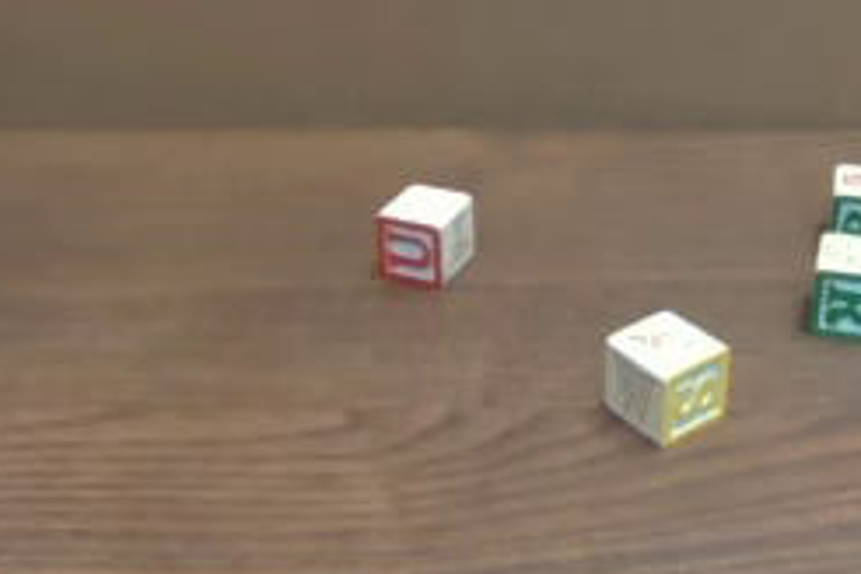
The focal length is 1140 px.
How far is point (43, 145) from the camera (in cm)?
60.4
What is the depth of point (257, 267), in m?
0.49
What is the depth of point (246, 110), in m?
0.65
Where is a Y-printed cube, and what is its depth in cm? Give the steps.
Location: (670, 365)
Edges: (668, 313), (668, 446)
Span in pixels = 446 − 313 = 133 px
Physical span ≈ 4.6 cm
Depth = focal length × physical span ÷ span in pixels = 1140 × 4.6 ÷ 133 = 39.4 cm
